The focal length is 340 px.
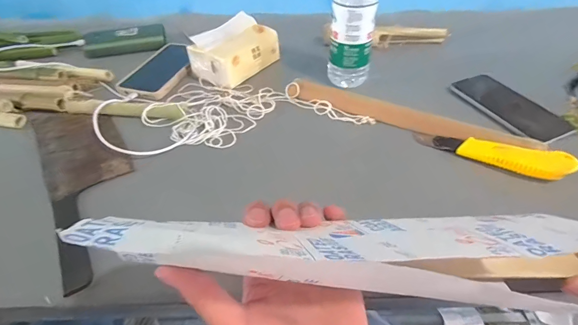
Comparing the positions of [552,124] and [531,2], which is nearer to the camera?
[552,124]

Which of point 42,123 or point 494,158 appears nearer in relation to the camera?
point 494,158

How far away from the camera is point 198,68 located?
558mm

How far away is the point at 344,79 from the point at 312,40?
0.682ft

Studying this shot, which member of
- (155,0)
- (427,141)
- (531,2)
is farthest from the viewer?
(531,2)

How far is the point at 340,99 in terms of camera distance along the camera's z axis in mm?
504

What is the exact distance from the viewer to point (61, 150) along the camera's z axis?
44.2 cm

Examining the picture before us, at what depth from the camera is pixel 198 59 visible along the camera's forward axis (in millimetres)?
551

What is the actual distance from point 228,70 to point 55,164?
26.5 cm

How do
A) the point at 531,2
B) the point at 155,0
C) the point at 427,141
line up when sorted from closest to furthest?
the point at 427,141
the point at 155,0
the point at 531,2

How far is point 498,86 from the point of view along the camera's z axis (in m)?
0.518

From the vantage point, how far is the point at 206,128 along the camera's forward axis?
46.7 cm

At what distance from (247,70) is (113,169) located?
9.91 inches

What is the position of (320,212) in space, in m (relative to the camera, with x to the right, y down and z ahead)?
(0.022, 0.035, 0.236)

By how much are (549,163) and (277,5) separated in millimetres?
1029

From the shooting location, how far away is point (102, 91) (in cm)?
56.0

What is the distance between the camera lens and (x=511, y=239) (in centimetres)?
17.4

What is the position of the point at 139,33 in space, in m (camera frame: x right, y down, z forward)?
(-0.284, -0.245, 0.659)

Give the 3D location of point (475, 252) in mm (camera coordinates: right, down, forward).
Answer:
(89, 43, 161)

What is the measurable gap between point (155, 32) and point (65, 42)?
0.590 feet

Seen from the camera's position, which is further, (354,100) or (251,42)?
(251,42)

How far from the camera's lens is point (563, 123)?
462 millimetres

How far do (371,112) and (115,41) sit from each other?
496 mm
